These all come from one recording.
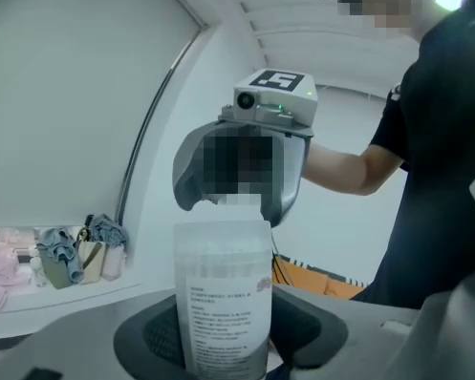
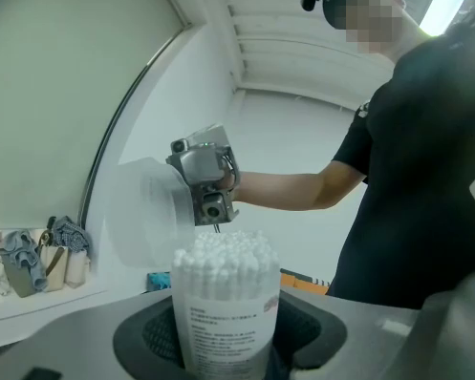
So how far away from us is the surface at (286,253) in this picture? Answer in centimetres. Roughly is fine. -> 142 cm
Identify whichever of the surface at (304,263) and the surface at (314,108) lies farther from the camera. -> the surface at (314,108)
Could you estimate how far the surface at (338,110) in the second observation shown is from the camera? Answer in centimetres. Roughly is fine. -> 165 cm
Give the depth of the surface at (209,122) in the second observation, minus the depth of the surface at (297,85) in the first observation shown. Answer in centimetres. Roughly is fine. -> 141 cm
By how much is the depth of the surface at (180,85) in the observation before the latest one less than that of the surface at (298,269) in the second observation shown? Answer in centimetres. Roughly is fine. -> 43 cm
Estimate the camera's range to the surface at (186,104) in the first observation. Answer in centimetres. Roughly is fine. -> 96 cm
